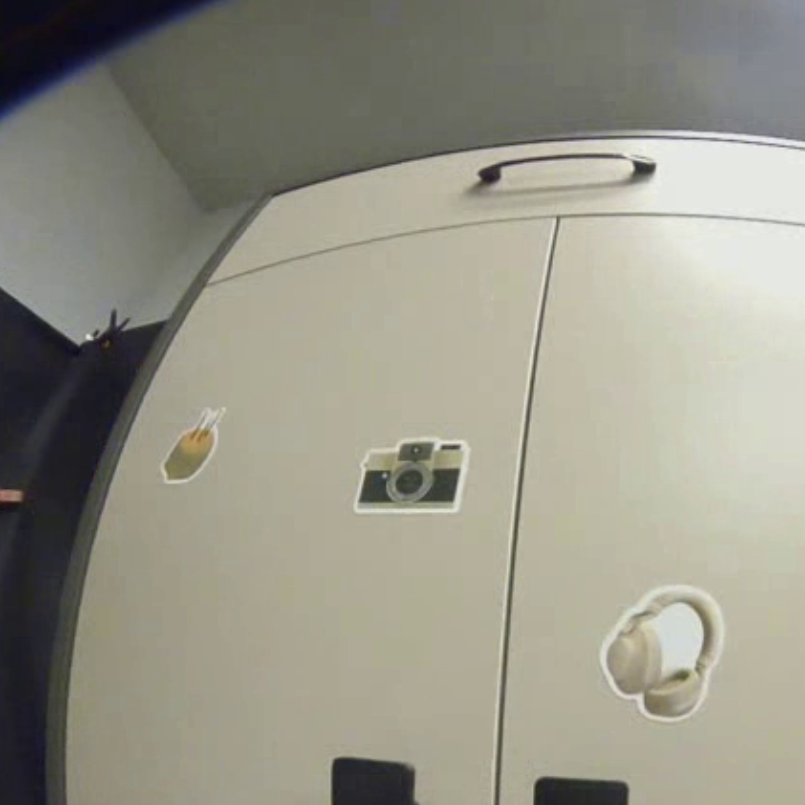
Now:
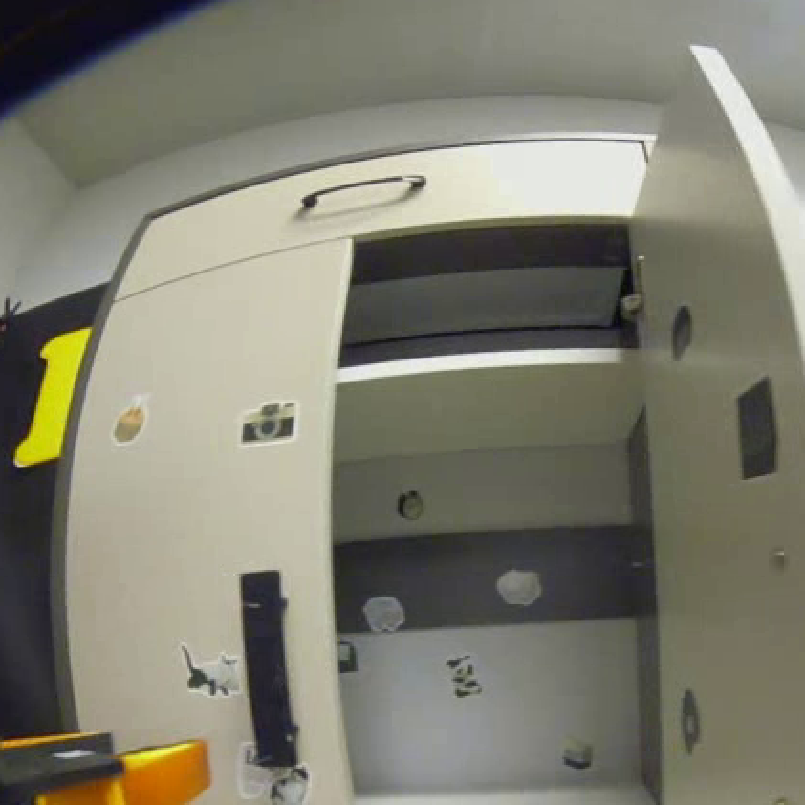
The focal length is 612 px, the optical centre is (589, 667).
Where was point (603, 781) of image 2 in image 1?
out of view
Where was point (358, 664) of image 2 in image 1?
hidden
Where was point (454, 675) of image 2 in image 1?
hidden
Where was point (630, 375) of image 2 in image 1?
out of view
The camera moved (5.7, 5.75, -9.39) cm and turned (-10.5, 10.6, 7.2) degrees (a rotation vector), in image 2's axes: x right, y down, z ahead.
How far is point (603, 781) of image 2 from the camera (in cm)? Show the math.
Same point in image 1: out of view, so can't triangulate
Depth by eye ≈ 75.3 cm
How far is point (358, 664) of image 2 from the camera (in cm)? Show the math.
Same point in image 1: hidden, so can't triangulate
Depth by eye ≈ 72.6 cm
